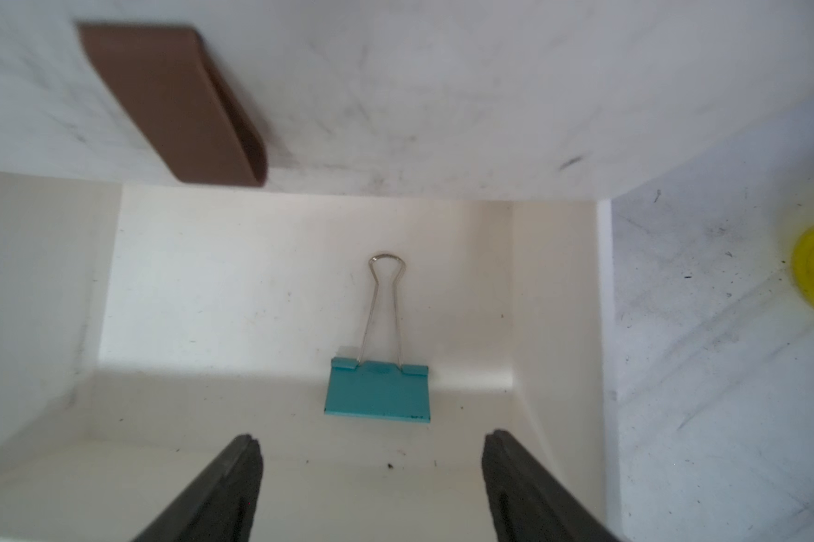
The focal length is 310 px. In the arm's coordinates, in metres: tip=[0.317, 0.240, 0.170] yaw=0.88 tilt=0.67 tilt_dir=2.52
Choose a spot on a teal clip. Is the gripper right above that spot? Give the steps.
Teal clip: at (377, 392)
Spot straight below the gripper: (377, 409)
Gap right in the picture: about 0.000 m
Gap up in the picture: about 0.006 m
Picture right, in the arm's axes = (cos(yaw), sin(yaw)) = (cos(0.88), sin(0.88)) = (0.637, 0.771)
Picture up, in the arm's axes = (-sin(yaw), cos(yaw)) = (-0.771, 0.637)
Move = gap right * picture right + gap up * picture up = 0.000 * (0.637, 0.771) + 0.006 * (-0.771, 0.637) = (-0.005, 0.004) m
New position = tip + move = (0.317, 0.240) + (-0.005, 0.004) = (0.312, 0.244) m
Length of the move = sqrt((-0.005)^2 + 0.004^2) = 0.006 m
Lined up (within 0.02 m)? 0.006 < 0.02, so yes
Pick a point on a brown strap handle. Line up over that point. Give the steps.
Brown strap handle: at (175, 105)
Spot straight below the gripper: (377, 409)
Gap right in the picture: about -0.036 m
Gap up in the picture: about 0.072 m
Picture right, in the arm's axes = (cos(yaw), sin(yaw)) = (cos(0.88), sin(0.88)) = (0.637, 0.771)
Picture up, in the arm's axes = (-sin(yaw), cos(yaw)) = (-0.771, 0.637)
Move = gap right * picture right + gap up * picture up = -0.036 * (0.637, 0.771) + 0.072 * (-0.771, 0.637) = (-0.078, 0.018) m
New position = tip + move = (0.317, 0.240) + (-0.078, 0.018) = (0.239, 0.258) m
Length of the move = sqrt((-0.078)^2 + 0.018^2) = 0.080 m
Lined up before moving (within 0.02 m)? 0.080 >= 0.02, so no
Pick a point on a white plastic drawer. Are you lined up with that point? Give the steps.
White plastic drawer: at (50, 289)
Spot straight below the gripper: (377, 409)
Gap right in the picture: about -0.152 m
Gap up in the picture: about 0.051 m
Picture right, in the arm's axes = (cos(yaw), sin(yaw)) = (cos(0.88), sin(0.88)) = (0.637, 0.771)
Picture up, in the arm's axes = (-sin(yaw), cos(yaw)) = (-0.771, 0.637)
Move = gap right * picture right + gap up * picture up = -0.152 * (0.637, 0.771) + 0.051 * (-0.771, 0.637) = (-0.136, -0.085) m
New position = tip + move = (0.317, 0.240) + (-0.136, -0.085) = (0.181, 0.155) m
Length of the move = sqrt((-0.136)^2 + (-0.085)^2) = 0.160 m
Lined up (within 0.02 m)? 0.160 >= 0.02, so no
